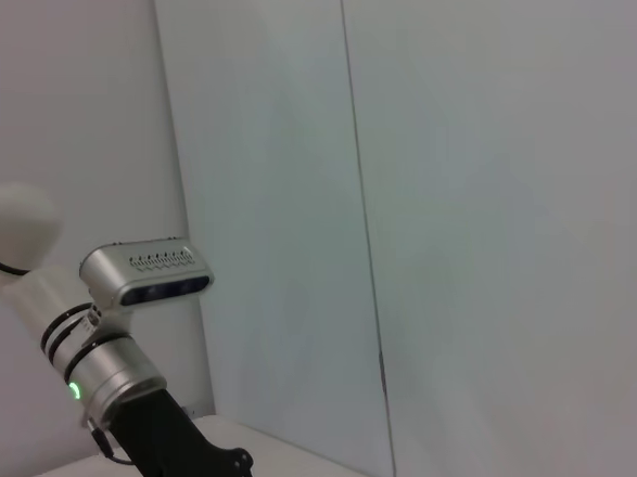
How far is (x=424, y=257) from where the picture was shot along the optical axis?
2.059 ft

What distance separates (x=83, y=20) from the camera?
35.35 inches

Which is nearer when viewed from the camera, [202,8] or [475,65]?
[475,65]

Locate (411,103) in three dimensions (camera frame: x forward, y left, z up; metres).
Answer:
(0.614, -0.087, 0.126)

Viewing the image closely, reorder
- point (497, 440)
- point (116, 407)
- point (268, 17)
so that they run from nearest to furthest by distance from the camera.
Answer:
point (116, 407) → point (497, 440) → point (268, 17)

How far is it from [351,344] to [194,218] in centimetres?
36.2

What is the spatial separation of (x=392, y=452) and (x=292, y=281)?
234 mm

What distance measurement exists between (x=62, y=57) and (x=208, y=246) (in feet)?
1.033

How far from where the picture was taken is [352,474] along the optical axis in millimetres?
763

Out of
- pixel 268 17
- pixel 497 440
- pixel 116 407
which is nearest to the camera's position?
pixel 116 407

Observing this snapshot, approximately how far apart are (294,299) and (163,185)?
0.302 metres

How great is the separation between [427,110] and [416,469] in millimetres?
367

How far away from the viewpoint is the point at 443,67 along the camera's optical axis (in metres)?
0.579

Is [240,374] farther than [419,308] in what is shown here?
Yes

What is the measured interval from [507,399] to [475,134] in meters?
0.232

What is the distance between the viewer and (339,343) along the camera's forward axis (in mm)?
754

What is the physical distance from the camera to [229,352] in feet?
3.151

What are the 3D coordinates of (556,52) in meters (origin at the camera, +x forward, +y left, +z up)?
(0.496, -0.178, 0.140)

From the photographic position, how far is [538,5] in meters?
0.502

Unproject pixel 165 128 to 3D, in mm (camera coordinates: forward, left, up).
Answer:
(980, 225, 162)

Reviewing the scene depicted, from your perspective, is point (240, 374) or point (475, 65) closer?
point (475, 65)

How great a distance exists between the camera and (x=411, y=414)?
673mm

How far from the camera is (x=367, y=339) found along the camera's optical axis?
2.338ft
